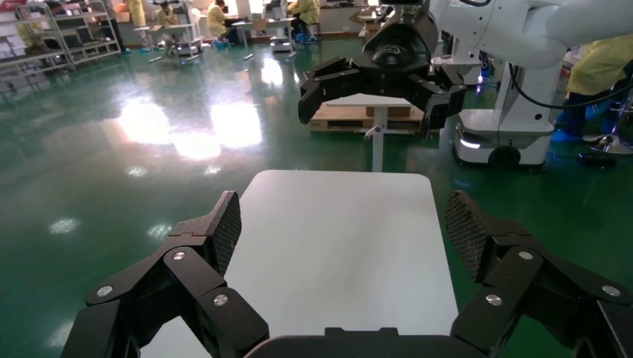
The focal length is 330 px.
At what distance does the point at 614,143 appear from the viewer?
2.58 metres

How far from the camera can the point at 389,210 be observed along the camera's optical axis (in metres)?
0.87

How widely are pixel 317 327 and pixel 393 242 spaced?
0.28m

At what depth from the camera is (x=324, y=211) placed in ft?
2.80

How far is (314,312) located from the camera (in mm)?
614

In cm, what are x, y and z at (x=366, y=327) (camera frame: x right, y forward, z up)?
(9.0, 59.3, -26.4)

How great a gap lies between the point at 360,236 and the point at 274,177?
333 mm

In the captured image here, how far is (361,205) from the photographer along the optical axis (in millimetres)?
881

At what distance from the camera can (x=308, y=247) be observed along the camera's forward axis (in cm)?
74.8

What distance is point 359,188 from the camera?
94.3 cm

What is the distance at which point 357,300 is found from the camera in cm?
64.0

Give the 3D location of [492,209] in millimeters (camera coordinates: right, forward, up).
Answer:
(1123, 2076, -174)

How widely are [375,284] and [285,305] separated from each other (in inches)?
7.51

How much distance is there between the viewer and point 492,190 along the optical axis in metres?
2.25

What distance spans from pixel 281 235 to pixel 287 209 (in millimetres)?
94

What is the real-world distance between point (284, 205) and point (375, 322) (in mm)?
384

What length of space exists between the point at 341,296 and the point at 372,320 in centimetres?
7.5

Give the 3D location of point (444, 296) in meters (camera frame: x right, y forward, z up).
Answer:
(0.258, 0.657, -0.231)
